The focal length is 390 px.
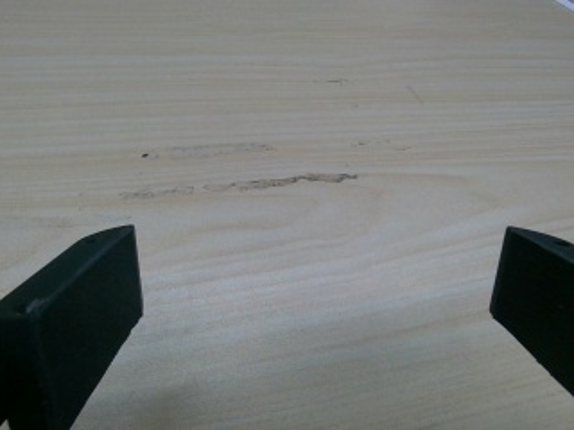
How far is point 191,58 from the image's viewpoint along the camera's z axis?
233 millimetres

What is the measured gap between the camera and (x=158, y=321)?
0.12 metres

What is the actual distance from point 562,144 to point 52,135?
260 mm

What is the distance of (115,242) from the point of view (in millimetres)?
77

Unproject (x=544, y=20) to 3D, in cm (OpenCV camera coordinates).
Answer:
(22.3, -16.9, 33.8)

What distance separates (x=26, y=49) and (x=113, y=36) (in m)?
0.05

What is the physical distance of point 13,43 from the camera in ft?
0.74

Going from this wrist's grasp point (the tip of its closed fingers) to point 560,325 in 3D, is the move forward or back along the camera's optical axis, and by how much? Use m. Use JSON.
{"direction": "back", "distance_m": 0.046}

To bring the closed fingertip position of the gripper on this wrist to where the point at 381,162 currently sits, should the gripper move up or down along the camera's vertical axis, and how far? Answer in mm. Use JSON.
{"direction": "up", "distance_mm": 33}

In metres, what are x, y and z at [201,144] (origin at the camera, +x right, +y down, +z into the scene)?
(-0.040, -0.033, 0.182)

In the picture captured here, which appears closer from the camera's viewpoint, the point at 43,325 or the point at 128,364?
the point at 43,325

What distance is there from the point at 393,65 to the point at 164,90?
14.6 cm

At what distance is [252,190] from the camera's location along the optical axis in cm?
16.5

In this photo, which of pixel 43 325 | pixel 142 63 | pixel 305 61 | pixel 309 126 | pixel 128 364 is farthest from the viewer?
pixel 305 61

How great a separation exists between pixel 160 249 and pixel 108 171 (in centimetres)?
4.9

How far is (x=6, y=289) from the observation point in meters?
0.12

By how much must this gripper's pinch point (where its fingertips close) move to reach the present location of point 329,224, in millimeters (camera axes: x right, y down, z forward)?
(9, -4, 44)

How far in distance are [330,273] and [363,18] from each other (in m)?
0.24

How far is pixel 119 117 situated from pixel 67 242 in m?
0.08

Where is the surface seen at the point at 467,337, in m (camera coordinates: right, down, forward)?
(0.060, 0.041, 0.130)

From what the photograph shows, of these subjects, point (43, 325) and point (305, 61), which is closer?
point (43, 325)

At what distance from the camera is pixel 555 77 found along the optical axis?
0.27 m

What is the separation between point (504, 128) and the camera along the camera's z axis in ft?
0.71

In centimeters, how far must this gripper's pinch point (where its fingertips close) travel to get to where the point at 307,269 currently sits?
3.1

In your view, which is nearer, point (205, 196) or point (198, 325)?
point (198, 325)

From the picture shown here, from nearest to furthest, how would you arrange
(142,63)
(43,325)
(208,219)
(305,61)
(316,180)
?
1. (43,325)
2. (208,219)
3. (316,180)
4. (142,63)
5. (305,61)

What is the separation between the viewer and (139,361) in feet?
0.38
